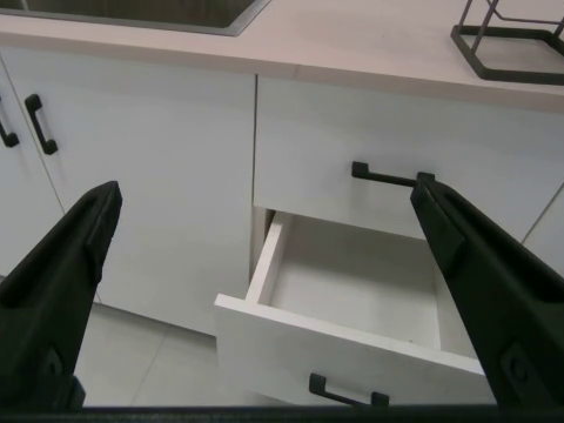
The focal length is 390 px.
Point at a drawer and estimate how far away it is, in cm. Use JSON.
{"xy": [503, 153], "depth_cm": 44.6}
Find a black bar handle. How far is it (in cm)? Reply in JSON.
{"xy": [33, 103], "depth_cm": 57.8}
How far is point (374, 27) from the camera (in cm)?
54.3
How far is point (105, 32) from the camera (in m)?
0.509
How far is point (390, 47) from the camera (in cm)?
47.8
